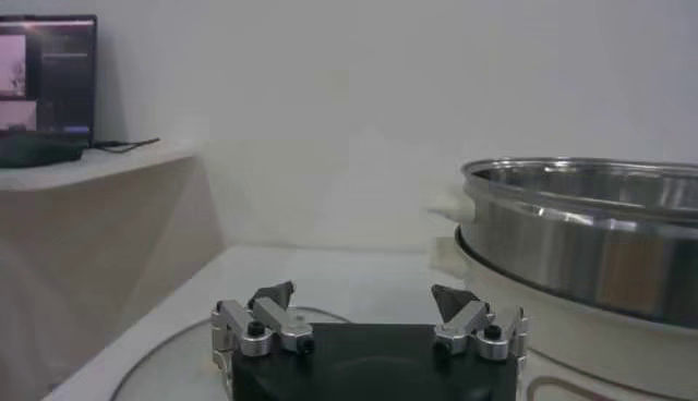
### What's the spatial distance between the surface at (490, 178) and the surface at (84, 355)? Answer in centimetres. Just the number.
104.0

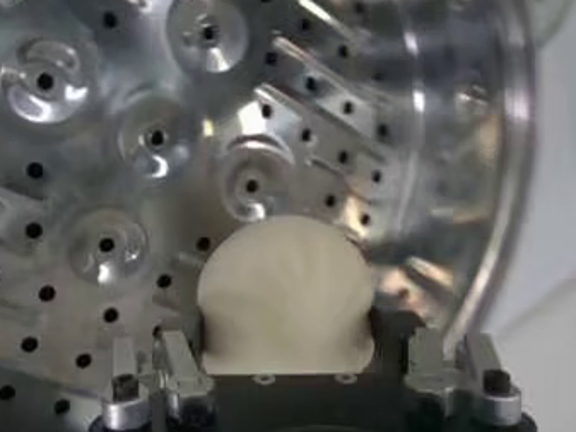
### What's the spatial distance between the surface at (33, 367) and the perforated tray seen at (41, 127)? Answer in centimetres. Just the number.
10.0

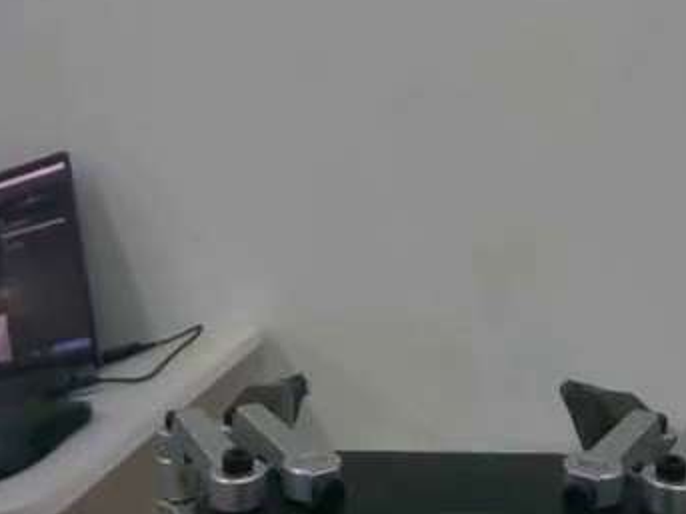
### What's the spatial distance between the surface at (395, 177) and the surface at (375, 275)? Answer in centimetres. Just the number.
11.0

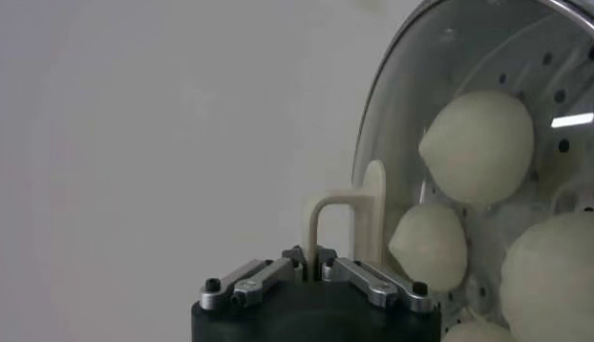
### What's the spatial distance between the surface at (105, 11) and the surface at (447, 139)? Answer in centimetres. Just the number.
53.4

